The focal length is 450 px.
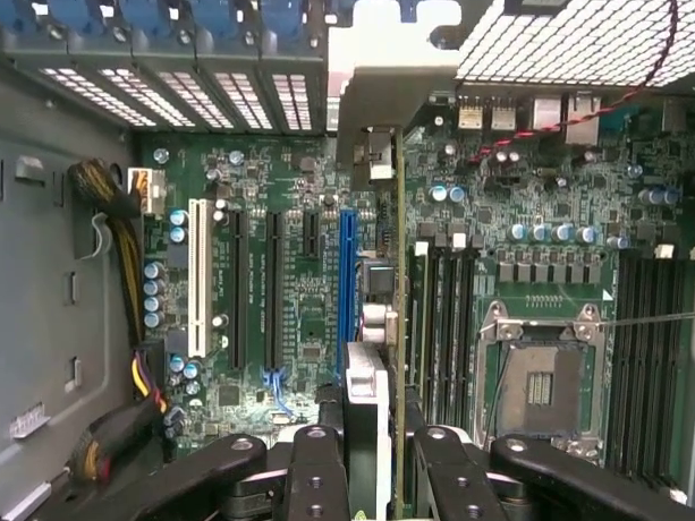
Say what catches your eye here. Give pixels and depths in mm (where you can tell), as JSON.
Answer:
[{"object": "green motherboard", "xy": [296, 327], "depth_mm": 256}, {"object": "thin dark gpu card", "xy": [399, 271]}]

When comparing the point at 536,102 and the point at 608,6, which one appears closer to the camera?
the point at 608,6

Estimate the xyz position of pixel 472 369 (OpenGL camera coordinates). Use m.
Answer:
(0.073, -0.064, -0.262)

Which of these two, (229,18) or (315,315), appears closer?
(229,18)

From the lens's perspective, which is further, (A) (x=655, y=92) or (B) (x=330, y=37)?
(A) (x=655, y=92)

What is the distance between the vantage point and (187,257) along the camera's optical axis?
0.805ft

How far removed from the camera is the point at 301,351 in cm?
25.7

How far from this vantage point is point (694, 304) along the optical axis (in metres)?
0.27

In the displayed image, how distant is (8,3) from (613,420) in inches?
13.19

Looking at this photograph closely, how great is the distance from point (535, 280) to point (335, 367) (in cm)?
12.5

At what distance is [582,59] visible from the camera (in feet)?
0.62

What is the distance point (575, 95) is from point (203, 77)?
18.1 cm

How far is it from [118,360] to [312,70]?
0.18m

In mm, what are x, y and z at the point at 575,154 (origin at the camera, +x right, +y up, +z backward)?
(131, 61, -258)

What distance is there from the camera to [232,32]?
0.14m

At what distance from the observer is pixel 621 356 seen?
26.2 cm

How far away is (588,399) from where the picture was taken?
0.27 meters

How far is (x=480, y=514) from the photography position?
76mm
